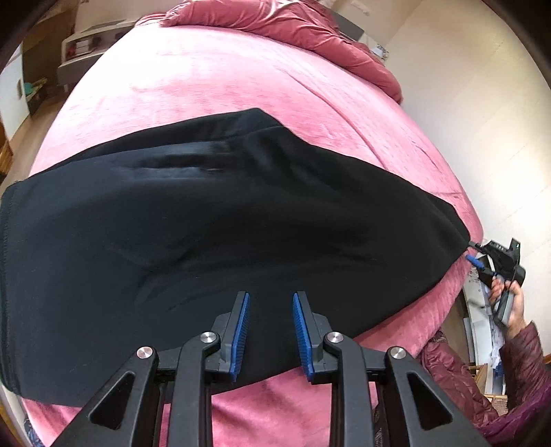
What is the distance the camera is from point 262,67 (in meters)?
0.386

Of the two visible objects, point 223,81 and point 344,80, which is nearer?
point 223,81

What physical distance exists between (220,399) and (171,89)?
398mm

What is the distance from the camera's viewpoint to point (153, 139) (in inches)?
7.06

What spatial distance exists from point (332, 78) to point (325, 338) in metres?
0.824

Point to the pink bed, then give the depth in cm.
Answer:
(206, 79), 28.2 cm

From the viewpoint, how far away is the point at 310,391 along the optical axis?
15.1 cm

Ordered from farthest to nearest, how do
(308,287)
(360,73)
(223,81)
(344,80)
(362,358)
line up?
1. (360,73)
2. (344,80)
3. (223,81)
4. (308,287)
5. (362,358)

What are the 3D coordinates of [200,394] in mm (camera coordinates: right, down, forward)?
(-21, 47, 49)

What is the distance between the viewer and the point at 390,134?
0.500 m

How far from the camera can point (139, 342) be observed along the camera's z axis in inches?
4.23

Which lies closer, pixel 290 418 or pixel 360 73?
pixel 290 418

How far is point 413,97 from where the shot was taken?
1327mm

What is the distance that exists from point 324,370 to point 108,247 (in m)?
0.157

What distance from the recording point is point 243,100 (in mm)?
279

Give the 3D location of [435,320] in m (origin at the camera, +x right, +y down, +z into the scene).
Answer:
(0.291, 0.142, 0.267)

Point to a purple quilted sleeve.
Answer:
[516, 371]

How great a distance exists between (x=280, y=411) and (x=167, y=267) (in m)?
0.149

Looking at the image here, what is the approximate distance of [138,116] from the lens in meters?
0.204

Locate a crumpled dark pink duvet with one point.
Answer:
(309,27)
